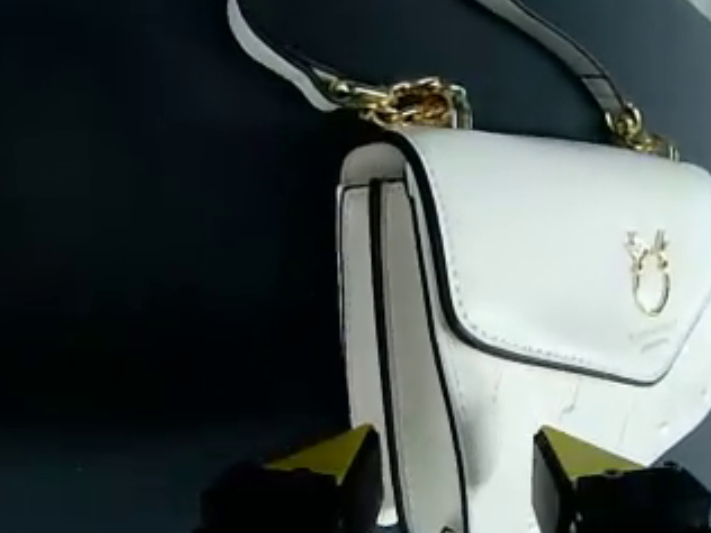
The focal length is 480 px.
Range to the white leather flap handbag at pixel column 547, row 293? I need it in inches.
roughly 4.7 inches

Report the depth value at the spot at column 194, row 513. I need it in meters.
roughly 0.136 meters

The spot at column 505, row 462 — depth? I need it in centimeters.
roughly 11.7 centimeters

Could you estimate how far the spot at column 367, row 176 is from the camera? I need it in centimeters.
roughly 12.3 centimeters

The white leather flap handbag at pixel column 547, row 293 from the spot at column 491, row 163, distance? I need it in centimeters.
roughly 3.8 centimeters

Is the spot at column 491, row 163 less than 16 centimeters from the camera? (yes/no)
yes

